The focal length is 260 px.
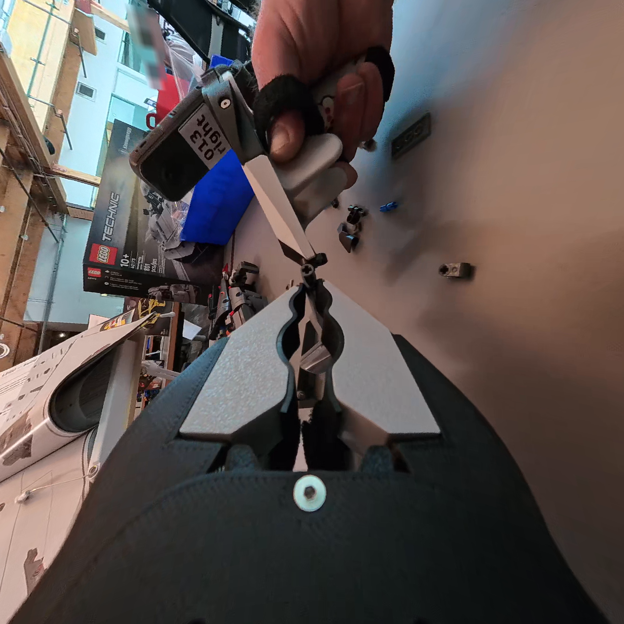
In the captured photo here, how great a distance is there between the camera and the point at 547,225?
0.122 meters

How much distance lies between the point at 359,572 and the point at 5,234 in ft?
24.795

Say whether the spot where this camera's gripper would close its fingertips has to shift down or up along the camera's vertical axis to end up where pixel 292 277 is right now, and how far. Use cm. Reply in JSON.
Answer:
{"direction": "up", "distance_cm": 2.8}

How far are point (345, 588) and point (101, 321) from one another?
93.85 inches

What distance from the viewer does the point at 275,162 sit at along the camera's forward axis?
0.158 m

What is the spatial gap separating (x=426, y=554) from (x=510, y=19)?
246mm

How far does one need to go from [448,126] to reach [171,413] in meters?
0.219

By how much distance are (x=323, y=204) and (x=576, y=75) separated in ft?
0.432

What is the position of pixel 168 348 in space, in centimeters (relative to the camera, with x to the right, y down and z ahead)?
(-88.2, 22.3, 161.0)

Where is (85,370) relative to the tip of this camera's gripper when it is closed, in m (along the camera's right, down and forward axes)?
(-0.310, 0.096, 0.207)

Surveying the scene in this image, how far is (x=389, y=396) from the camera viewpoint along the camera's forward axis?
0.072 metres

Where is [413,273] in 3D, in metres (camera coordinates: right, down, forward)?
(0.070, -0.027, 0.180)

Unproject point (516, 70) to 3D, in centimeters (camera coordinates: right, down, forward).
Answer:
(11.0, -13.0, 14.1)

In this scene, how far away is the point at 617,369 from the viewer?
0.099 metres

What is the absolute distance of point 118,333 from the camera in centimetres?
44.2

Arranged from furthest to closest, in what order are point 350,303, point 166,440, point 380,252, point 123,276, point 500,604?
point 123,276, point 380,252, point 350,303, point 166,440, point 500,604

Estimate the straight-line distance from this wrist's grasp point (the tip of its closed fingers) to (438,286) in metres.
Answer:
0.080

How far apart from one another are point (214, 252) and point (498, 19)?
0.607 m

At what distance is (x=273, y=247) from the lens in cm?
39.6

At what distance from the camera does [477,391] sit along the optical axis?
0.454 ft

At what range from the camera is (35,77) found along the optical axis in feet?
14.677

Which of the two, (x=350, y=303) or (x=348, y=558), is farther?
(x=350, y=303)

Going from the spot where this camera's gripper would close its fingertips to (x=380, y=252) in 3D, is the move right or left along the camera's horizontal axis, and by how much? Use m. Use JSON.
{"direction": "right", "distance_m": 0.054}

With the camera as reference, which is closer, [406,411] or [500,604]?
[500,604]

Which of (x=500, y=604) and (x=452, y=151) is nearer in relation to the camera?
(x=500, y=604)

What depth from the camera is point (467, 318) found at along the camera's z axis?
14.7 cm

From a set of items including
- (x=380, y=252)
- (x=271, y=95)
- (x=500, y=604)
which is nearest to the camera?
(x=500, y=604)
